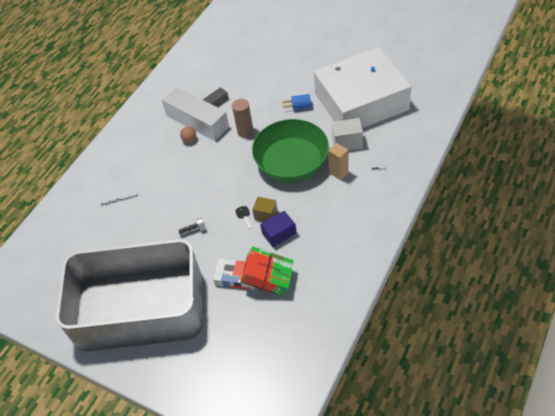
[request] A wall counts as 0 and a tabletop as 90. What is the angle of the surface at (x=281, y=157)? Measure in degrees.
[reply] 90°
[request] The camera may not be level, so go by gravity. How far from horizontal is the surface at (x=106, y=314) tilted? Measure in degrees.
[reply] 0°
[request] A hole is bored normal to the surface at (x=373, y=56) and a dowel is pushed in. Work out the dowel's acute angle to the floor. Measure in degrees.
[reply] 90°
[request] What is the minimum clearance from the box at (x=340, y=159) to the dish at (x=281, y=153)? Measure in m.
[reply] 0.007 m
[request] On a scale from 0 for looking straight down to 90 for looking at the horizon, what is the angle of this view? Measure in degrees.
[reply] 37°
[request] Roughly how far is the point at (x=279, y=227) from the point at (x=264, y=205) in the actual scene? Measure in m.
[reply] 0.054 m
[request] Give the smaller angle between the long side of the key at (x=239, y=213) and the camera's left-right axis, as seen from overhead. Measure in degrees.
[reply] 69°
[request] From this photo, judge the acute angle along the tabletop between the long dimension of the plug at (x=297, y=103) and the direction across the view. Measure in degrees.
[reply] 6°
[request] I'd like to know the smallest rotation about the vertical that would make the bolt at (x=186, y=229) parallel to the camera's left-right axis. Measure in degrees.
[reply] 21°
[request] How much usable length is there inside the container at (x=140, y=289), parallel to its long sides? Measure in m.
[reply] 0.195 m
